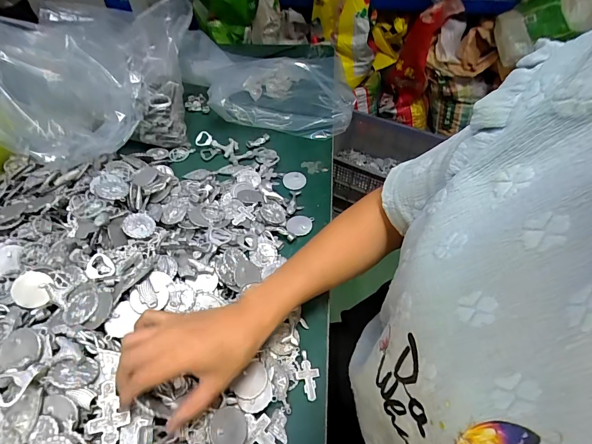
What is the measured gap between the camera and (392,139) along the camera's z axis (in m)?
1.576

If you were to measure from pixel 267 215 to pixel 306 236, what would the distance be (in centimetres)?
6.3

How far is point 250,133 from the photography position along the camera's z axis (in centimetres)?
63.2

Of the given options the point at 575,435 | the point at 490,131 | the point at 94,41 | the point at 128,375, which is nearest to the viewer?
the point at 575,435

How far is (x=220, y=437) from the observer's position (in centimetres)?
30.6

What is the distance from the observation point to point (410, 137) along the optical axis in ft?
5.228

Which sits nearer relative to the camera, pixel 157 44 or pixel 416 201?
pixel 416 201

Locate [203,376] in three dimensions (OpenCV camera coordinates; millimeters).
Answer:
(-77, 130, 287)

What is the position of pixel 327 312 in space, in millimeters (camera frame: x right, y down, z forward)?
(38, 109, 414)

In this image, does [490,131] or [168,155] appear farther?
[168,155]

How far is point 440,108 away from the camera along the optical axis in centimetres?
176.9

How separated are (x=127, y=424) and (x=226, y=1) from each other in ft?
5.336

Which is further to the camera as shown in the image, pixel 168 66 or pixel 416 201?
pixel 168 66

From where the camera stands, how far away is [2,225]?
410mm

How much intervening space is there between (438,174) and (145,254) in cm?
34.1

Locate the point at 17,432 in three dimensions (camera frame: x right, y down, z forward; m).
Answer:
(-0.223, 0.169, 0.273)

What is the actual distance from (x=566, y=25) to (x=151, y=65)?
169.0 centimetres

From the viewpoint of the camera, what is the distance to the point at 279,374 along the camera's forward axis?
0.359 metres

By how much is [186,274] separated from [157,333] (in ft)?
0.346

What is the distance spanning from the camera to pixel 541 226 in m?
0.198

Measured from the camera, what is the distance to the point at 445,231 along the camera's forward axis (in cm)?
25.1

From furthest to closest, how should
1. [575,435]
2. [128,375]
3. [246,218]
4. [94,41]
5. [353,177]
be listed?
[353,177], [94,41], [246,218], [128,375], [575,435]

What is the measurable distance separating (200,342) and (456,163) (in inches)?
10.00
